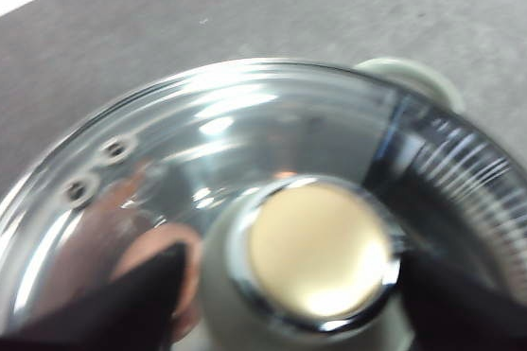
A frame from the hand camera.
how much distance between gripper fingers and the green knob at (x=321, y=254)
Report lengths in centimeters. About 1.9 centimeters.
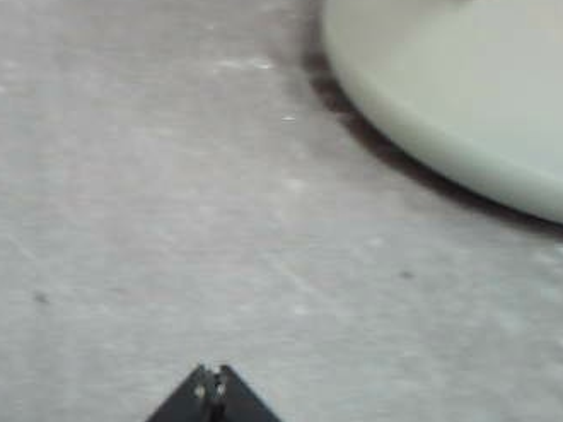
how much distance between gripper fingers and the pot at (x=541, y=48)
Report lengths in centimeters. About 22.6 centimeters.
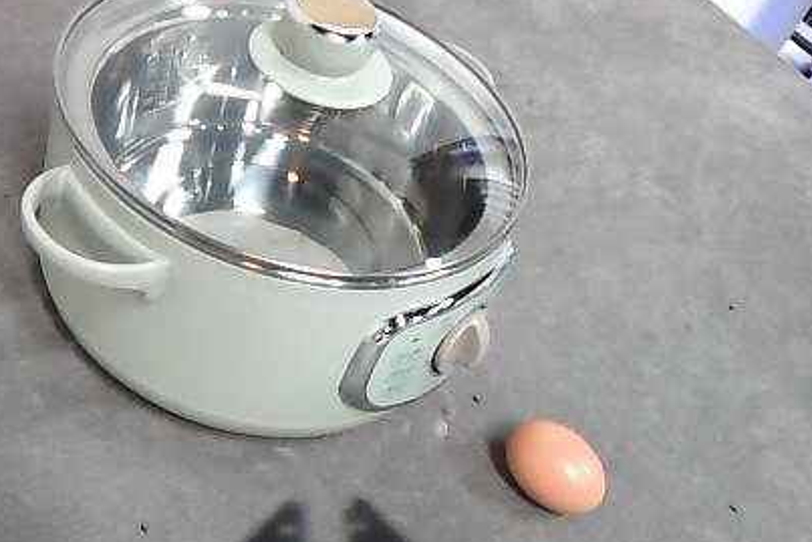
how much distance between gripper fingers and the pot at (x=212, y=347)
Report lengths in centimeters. About 28.1 centimeters.
